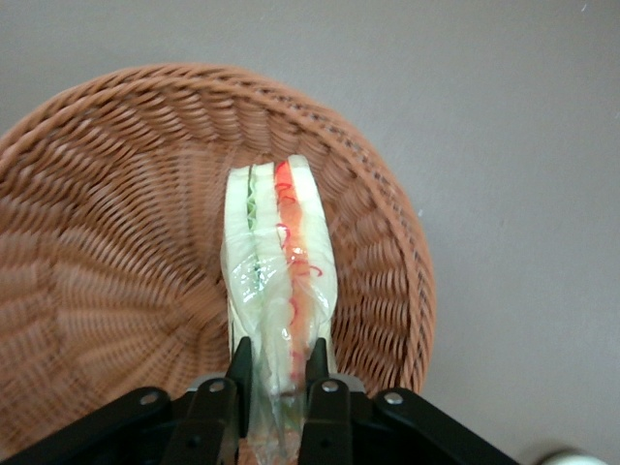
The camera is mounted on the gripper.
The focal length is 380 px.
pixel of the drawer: Not in view.
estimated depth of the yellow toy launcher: Not in the image.
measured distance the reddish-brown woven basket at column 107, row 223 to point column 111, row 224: 3 millimeters.
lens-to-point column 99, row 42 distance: 259 millimeters.
